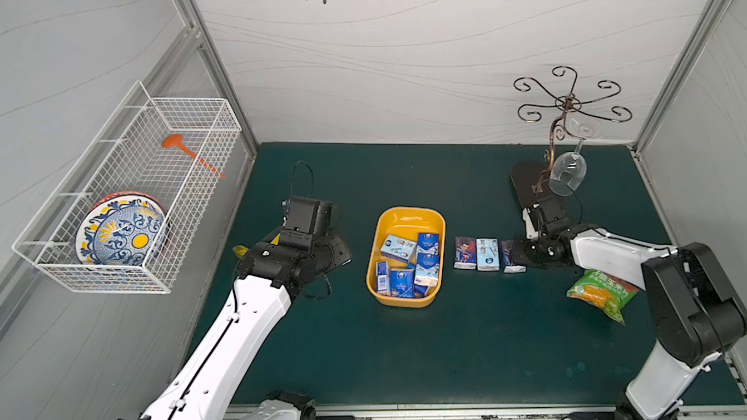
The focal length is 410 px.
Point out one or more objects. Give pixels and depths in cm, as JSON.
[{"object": "clear wine glass", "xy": [567, 174], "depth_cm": 90.3}, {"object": "black metal glass stand", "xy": [531, 186], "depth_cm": 111.9}, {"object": "blue Tempo tissue pack", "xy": [401, 281], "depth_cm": 90.1}]
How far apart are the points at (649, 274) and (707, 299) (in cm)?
8.4
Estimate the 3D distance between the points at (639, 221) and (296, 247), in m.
0.894
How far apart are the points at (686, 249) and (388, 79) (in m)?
0.802
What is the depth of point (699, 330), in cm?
48.3
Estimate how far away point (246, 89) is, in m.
1.102
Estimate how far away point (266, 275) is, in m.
0.520
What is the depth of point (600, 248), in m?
0.632
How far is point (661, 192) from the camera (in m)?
1.190
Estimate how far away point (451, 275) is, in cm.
98.6
